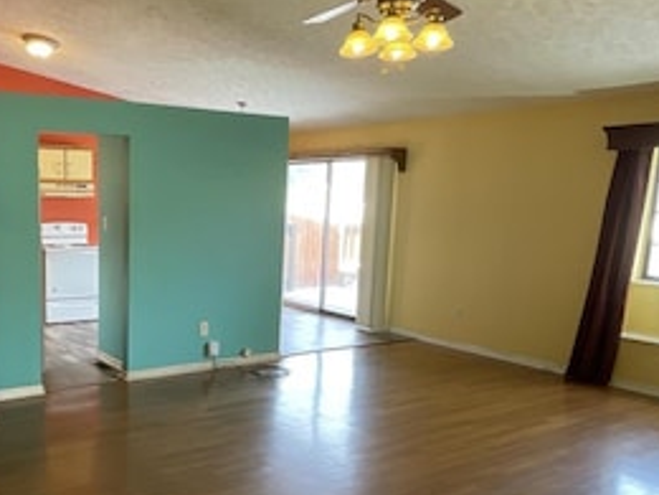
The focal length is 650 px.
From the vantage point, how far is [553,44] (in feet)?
15.5

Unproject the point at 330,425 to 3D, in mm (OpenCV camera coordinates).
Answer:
(-41, 1197, 4374)

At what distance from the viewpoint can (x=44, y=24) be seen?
17.2 ft

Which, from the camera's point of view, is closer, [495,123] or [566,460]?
[566,460]

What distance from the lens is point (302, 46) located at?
5.10 m

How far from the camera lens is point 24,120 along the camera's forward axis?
419cm

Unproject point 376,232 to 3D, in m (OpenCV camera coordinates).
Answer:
(0.41, -0.14, 7.90)

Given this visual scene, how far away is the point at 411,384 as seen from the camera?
562cm

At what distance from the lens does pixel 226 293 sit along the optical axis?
220 inches

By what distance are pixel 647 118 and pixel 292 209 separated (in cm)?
427

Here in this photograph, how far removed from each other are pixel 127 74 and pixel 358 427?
436 cm

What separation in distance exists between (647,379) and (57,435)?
15.6ft

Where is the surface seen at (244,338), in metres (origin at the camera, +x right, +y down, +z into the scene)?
(-0.82, 0.83, 5.78)

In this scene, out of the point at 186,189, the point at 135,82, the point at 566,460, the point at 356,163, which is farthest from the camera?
the point at 356,163

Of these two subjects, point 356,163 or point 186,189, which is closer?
point 186,189

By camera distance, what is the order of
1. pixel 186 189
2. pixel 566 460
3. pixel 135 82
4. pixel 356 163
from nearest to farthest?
pixel 566 460, pixel 186 189, pixel 135 82, pixel 356 163

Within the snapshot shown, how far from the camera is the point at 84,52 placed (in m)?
5.94

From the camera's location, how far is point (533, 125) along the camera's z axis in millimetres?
6759

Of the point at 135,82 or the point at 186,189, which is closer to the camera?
the point at 186,189

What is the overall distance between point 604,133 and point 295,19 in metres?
3.05

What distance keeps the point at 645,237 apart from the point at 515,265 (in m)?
1.04

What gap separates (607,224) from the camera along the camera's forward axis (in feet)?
20.1

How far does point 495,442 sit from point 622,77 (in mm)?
2815
